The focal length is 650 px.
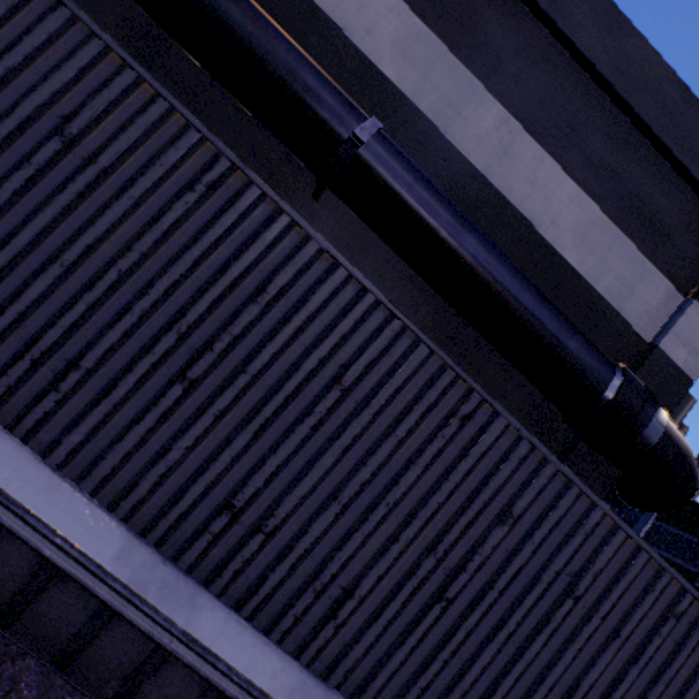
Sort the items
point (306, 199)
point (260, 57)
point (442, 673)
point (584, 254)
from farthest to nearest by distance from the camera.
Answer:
point (584, 254), point (306, 199), point (260, 57), point (442, 673)

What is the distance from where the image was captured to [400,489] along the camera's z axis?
485cm

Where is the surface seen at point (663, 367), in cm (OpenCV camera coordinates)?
(511, 29, 1010)

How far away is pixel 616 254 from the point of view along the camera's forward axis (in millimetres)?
10192

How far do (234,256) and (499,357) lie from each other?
6181mm

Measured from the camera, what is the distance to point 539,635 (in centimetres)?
502

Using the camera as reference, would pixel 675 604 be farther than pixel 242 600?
Yes

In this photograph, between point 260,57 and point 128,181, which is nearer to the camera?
point 128,181

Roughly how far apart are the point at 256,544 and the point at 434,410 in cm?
161

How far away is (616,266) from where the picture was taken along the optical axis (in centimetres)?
1019

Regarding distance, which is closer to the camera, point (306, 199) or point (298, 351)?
point (298, 351)

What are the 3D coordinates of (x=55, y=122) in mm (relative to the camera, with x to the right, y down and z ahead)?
(-1949, -1528, 4517)

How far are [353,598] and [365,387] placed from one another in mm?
1551

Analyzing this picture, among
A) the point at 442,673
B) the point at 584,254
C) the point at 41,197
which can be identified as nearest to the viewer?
the point at 41,197

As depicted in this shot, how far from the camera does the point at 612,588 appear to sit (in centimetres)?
511

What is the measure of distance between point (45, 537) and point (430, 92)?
318 inches

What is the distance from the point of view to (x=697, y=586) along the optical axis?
9512 millimetres

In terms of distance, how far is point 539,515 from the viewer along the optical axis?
16.5ft

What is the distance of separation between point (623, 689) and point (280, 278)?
14.0 ft

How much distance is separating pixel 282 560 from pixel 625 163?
8.69 m

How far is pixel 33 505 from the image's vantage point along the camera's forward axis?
433cm

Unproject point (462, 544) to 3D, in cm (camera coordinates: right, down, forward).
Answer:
(89, 150, 496)

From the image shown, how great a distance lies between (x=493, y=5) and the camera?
9.85 m
